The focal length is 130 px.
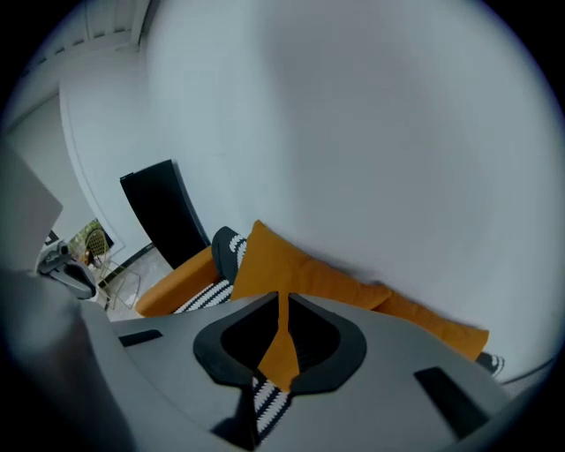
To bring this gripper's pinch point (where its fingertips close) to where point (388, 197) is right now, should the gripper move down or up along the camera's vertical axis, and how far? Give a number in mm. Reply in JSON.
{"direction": "up", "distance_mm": 99}

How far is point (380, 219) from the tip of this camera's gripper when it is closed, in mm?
196

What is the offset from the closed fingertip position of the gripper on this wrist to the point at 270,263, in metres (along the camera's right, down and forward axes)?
(-0.023, 0.028, 0.191)

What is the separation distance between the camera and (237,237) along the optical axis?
1.883ft

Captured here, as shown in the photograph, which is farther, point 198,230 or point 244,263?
point 198,230

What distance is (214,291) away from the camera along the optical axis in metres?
0.654

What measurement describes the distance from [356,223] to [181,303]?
2.943 ft

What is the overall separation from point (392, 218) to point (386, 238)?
1.58 inches

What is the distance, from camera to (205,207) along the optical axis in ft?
2.418

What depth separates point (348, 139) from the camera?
161 mm

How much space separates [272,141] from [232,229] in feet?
1.542

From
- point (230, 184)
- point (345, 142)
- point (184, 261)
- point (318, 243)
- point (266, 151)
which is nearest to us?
point (345, 142)

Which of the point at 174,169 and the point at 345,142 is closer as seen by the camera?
the point at 345,142

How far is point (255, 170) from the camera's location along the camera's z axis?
31.4 cm

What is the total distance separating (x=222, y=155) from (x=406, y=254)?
523 millimetres

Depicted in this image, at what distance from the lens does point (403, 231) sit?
17.0 cm

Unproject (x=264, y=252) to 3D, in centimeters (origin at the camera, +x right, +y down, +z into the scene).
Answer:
(-4.6, 6.0, 31.6)

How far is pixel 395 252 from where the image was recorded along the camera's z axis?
0.635 ft

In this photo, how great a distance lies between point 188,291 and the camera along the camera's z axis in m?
0.602

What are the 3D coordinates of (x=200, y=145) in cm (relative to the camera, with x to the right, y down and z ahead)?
(-31.8, -32.0, 41.5)

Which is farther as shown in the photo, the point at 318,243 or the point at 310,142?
the point at 318,243

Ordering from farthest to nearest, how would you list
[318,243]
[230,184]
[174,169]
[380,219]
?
[174,169] → [230,184] → [318,243] → [380,219]

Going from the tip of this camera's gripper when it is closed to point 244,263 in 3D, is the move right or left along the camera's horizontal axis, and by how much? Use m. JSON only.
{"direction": "left", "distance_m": 0.097}

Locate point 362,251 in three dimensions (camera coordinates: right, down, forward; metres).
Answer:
(0.156, 0.045, 0.238)

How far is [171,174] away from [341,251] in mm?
1147

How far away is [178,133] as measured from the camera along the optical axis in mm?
504

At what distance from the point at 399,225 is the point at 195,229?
1337 millimetres
